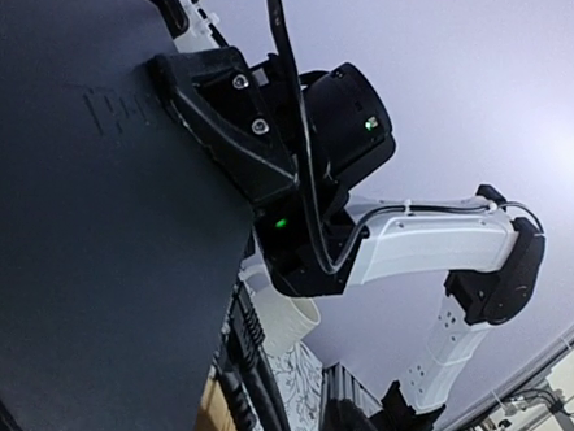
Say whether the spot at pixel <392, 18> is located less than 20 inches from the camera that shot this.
nope

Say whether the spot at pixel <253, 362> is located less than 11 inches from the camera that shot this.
yep

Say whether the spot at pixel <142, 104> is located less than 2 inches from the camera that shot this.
nope

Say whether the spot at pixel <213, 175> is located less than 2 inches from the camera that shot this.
nope

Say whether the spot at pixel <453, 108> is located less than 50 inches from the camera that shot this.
yep

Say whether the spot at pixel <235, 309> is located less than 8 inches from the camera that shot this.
yep

